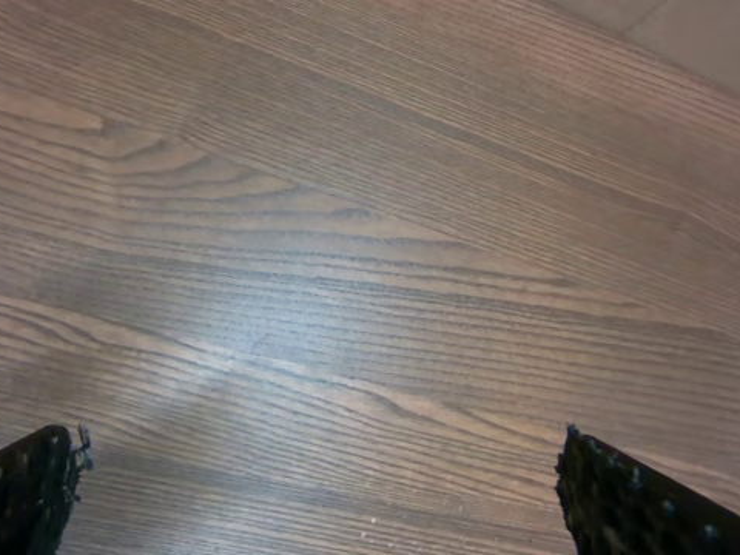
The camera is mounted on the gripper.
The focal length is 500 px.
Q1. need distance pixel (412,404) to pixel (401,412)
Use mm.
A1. Taking depth into account, pixel (412,404) and pixel (401,412) are 10 mm apart.

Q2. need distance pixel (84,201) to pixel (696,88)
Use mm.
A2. Taking depth into account, pixel (84,201) and pixel (696,88) are 574 mm apart.

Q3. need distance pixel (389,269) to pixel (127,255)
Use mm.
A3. Taking depth into account, pixel (389,269) and pixel (127,255) are 176 mm apart.

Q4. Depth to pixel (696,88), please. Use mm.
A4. The z-distance from the camera to pixel (696,88) is 531 mm.

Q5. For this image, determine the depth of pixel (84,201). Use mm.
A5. From the viewpoint of this photo, pixel (84,201) is 292 mm away.

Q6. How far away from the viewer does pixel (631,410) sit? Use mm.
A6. The distance between the lens and pixel (631,410) is 423 mm.

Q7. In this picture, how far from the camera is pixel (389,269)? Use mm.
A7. The camera sees pixel (389,269) at a depth of 363 mm.

